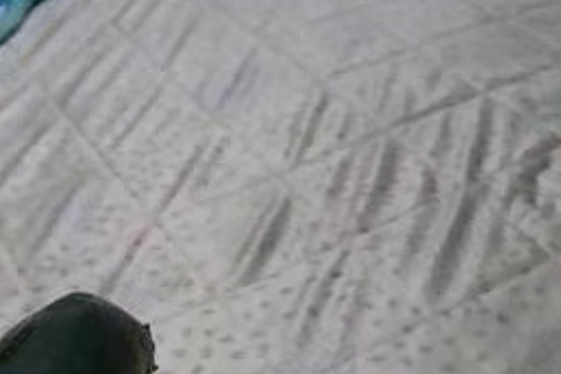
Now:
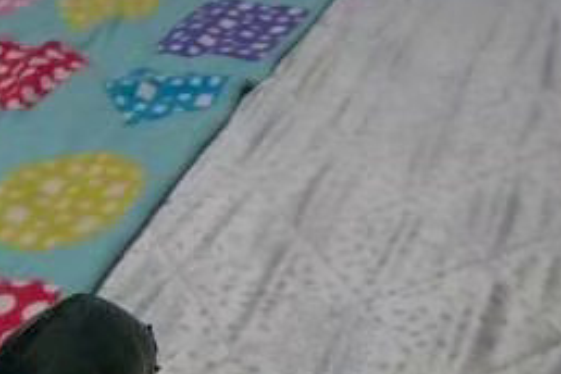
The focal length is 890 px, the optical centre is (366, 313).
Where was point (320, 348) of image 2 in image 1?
[60, 201]
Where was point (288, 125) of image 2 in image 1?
[71, 26]
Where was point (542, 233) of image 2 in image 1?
[275, 94]
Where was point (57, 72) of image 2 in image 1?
out of view
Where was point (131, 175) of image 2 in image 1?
out of view
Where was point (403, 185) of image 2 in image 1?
[162, 67]
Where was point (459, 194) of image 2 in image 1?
[211, 69]
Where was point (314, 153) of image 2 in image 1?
[89, 47]
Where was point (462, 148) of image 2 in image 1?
[222, 32]
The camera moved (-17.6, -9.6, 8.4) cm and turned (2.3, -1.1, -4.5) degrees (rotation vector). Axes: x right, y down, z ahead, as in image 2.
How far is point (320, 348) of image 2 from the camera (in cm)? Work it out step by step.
Match in image 1: (60, 201)
Lens distortion: small
Without the rotation = (60, 201) rotated by (-2.3, 1.1, 4.5) degrees = (89, 215)
Disparity in x = 89 - 320 = -231 px
Pixels from centre = 89 - 366 = -277 px
Depth = (focal length * move right - pixels from centre * move ahead) / disparity = (890 * (-17.6) - (-277) * 8.4) / (-231) = (-15664 - (-2326.8)) / (-231) = -13337.2 / (-231) = 57.7 cm
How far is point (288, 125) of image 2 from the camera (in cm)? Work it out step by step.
Match in image 1: (71, 26)
Lens distortion: small
Without the rotation = (71, 26) rotated by (-2.3, 1.1, 4.5) degrees = (115, 45)
Disparity in x = 115 - 288 = -173 px
Pixels from centre = 115 - 366 = -251 px
Depth = (focal length * move right - pixels from centre * move ahead) / disparity = (890 * (-17.6) - (-251) * 8.4) / (-173) = (-15664 - (-2108.4)) / (-173) = -13555.6 / (-173) = 78.4 cm
